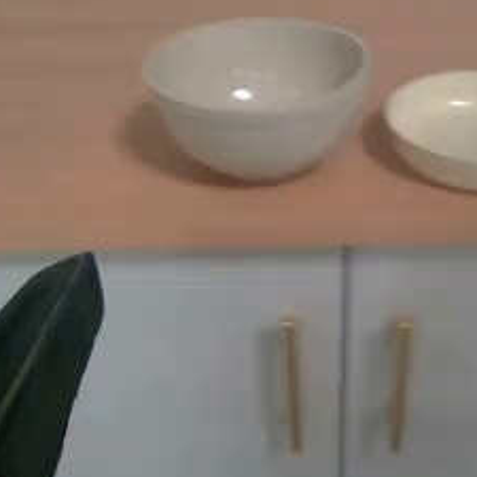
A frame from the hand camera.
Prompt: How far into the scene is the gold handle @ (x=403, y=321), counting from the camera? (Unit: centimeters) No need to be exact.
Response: about 51 cm

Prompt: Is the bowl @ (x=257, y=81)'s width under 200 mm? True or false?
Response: true

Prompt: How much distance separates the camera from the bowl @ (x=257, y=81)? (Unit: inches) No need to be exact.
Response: about 20 in

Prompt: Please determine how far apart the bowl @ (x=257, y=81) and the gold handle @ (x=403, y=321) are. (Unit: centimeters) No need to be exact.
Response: about 21 cm

